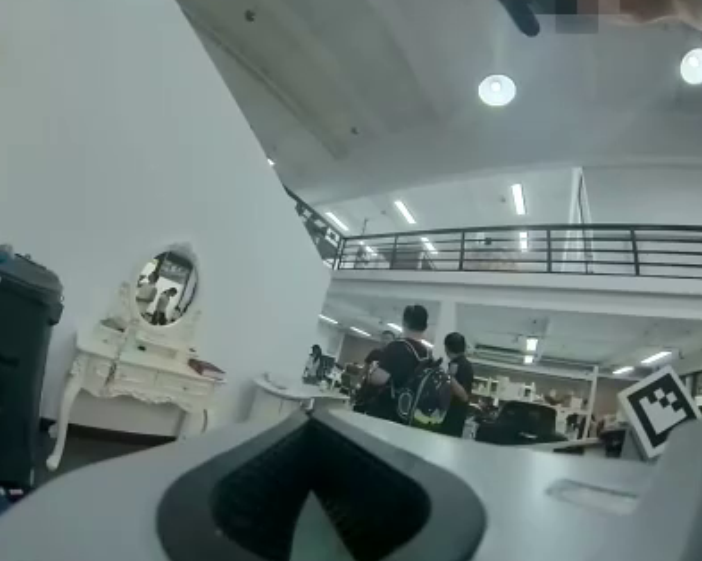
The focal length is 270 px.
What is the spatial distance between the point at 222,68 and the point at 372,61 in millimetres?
2838

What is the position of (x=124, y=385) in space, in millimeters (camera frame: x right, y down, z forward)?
(-1213, 582, 1093)

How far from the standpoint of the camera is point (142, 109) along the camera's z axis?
4.487ft

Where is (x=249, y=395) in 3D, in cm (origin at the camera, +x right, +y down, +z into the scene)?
(-90.7, 107.1, 223.9)

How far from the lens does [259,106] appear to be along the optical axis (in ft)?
16.34

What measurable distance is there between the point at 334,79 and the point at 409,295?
436.0 cm

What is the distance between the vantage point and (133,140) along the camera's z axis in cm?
135.0

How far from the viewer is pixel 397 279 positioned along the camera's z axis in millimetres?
4563

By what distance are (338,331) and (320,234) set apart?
2.92 meters

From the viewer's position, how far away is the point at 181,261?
1737mm

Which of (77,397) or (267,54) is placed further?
(267,54)

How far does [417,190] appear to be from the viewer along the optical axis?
627.5 centimetres

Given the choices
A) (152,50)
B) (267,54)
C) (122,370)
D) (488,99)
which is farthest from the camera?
(267,54)

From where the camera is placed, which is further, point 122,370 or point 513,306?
point 513,306

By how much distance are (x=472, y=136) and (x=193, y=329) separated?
18.413 feet

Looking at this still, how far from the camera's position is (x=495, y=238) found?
13.766ft

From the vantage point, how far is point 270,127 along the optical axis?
5.46 meters

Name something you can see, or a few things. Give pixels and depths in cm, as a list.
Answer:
- white dressing table (143, 372): 119.5 cm
